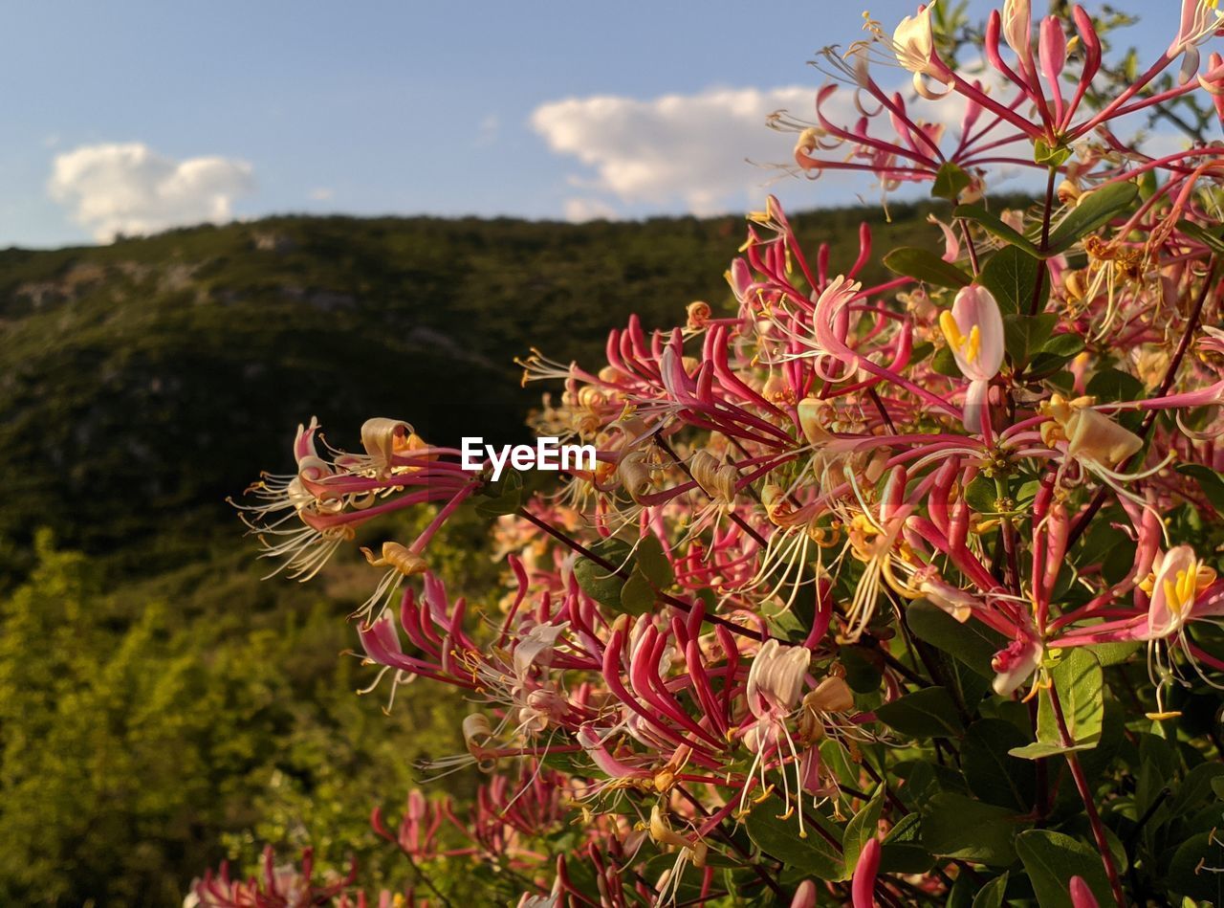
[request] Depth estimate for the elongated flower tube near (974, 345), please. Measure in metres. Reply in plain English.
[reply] Along the camera's viewing axis, the elongated flower tube near (974, 345) is 0.292 metres out.
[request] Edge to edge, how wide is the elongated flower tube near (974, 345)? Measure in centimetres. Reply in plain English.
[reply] The width across the elongated flower tube near (974, 345) works out to 1.1 centimetres.
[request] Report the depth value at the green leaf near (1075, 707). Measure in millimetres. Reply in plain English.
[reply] Measured from the camera, the green leaf near (1075, 707) is 307 millimetres away.
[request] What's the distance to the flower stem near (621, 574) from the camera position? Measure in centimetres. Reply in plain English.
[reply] In this image, the depth of the flower stem near (621, 574) is roughly 36.1 centimetres.
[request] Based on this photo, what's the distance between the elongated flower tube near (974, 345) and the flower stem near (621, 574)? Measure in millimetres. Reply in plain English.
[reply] The distance of the elongated flower tube near (974, 345) from the flower stem near (621, 574) is about 111 millimetres.
